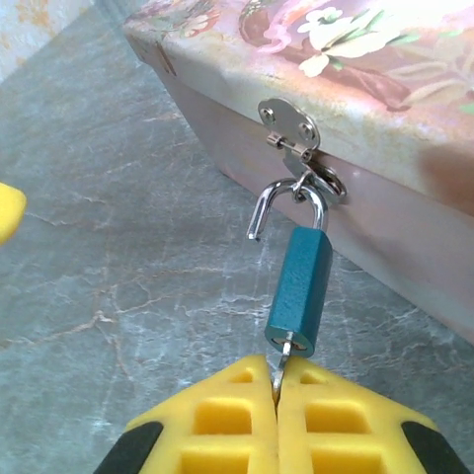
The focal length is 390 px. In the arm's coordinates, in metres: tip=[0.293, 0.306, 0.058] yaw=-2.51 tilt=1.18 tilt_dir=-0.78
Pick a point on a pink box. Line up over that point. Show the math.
Pink box: at (405, 80)
Spot straight below the gripper: (329, 422)
Error right in the image ≈ 0.043 m
Error up in the image ≈ 0.043 m
Image right, in the arm's axes = (cos(yaw), sin(yaw)) = (cos(-2.51), sin(-2.51)) = (-0.807, -0.590)
Image up, in the arm's axes = (-sin(yaw), cos(yaw)) = (0.590, -0.807)
Move = error right · image right + error up · image up = 0.043 · (-0.807, -0.590) + 0.043 · (0.590, -0.807) = (-0.009, -0.060) m
New position = tip + move = (0.293, 0.306) + (-0.009, -0.060) = (0.284, 0.246) m
Length of the move = √((-0.009)² + (-0.060)²) = 0.061 m
Already lined up (within 0.02 m)? 0.061 ≥ 0.02, so no
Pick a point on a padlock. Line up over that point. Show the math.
Padlock: at (298, 288)
Spot straight below the gripper: (329, 422)
Error right in the image ≈ 0.010 m (measured in the arm's xy plane; from this camera angle, the point appears left of the landing spot)
Error up in the image ≈ 0.015 m
Image right, in the arm's axes = (cos(yaw), sin(yaw)) = (cos(-2.51), sin(-2.51)) = (-0.807, -0.590)
Image up, in the arm's axes = (-sin(yaw), cos(yaw)) = (0.590, -0.807)
Move = error right · image right + error up · image up = 0.010 · (-0.807, -0.590) + 0.015 · (0.590, -0.807) = (0.001, -0.018) m
New position = tip + move = (0.293, 0.306) + (0.001, -0.018) = (0.294, 0.288) m
Length of the move = √(0.001² + (-0.018)²) = 0.018 m
Already lined up (within 0.02 m)? 0.018 < 0.02, so yes
